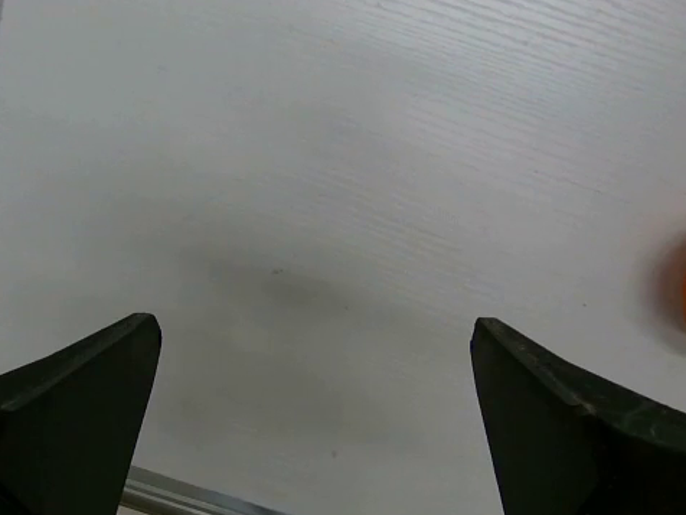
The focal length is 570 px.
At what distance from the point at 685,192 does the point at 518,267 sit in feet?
0.275

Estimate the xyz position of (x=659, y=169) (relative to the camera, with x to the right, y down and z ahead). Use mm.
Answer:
(147, -41, 264)

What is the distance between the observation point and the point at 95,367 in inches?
4.40

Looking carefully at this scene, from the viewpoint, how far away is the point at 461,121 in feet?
0.852

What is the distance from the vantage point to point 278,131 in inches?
10.32

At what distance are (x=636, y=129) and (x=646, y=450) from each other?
23.1 cm

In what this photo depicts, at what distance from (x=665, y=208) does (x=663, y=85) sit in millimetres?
56

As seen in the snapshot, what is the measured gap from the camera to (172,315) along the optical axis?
28.6 centimetres

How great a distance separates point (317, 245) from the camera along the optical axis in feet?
0.904

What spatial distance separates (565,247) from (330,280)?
115 millimetres

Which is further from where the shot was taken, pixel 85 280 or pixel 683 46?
pixel 85 280

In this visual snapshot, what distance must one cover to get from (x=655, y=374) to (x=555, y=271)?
0.078 m

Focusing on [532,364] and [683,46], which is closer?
[532,364]

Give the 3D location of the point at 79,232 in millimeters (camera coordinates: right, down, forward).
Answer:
(-130, -12, 276)

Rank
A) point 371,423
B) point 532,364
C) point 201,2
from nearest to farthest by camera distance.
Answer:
point 532,364 → point 201,2 → point 371,423

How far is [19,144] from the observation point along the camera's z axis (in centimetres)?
26.5

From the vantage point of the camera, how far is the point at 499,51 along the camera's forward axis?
0.252 m

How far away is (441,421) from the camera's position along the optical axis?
29.8cm

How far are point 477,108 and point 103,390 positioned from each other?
20.4 centimetres

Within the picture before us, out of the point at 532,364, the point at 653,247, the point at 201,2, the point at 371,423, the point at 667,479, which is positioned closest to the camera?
the point at 667,479

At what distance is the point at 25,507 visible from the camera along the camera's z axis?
8.6 cm

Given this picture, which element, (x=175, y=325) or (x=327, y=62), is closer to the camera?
(x=327, y=62)

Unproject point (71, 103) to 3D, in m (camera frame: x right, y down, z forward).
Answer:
(-0.127, -0.072, 0.260)
